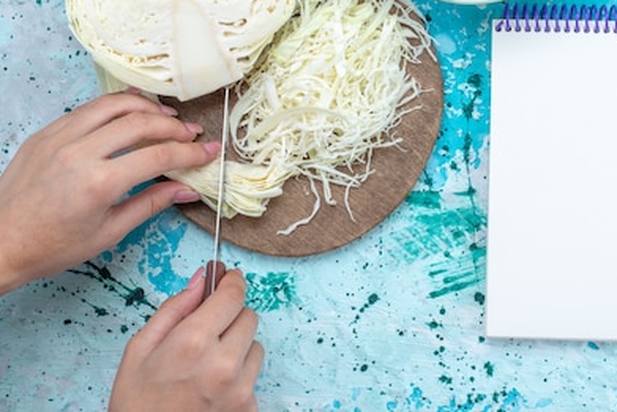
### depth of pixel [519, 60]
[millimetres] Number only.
1062

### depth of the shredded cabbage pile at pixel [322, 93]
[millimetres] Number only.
1016

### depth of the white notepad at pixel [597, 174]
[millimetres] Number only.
1064

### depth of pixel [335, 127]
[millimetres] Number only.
1016

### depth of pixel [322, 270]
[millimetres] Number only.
1073

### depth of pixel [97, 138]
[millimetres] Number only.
977

